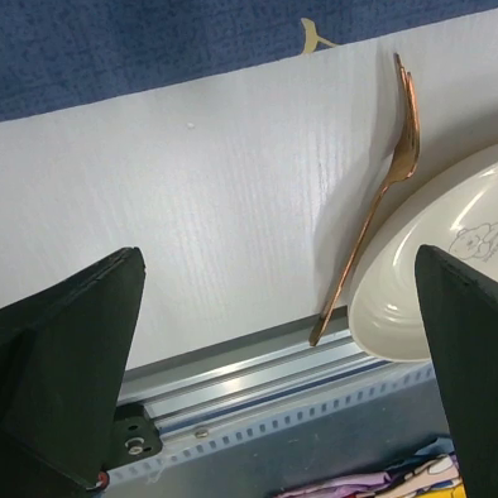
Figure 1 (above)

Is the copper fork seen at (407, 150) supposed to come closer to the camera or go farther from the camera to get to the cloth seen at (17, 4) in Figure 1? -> Closer.
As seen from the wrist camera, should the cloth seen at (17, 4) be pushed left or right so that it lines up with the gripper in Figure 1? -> Right.
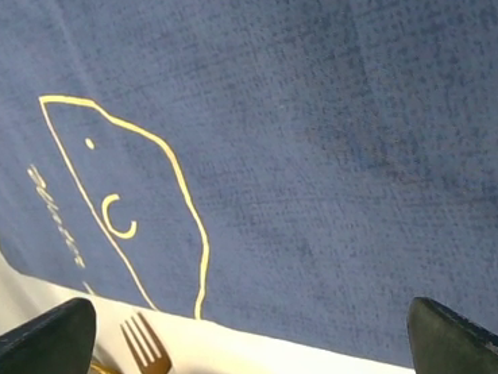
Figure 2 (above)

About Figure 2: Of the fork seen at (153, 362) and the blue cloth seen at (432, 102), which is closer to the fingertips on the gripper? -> The blue cloth.
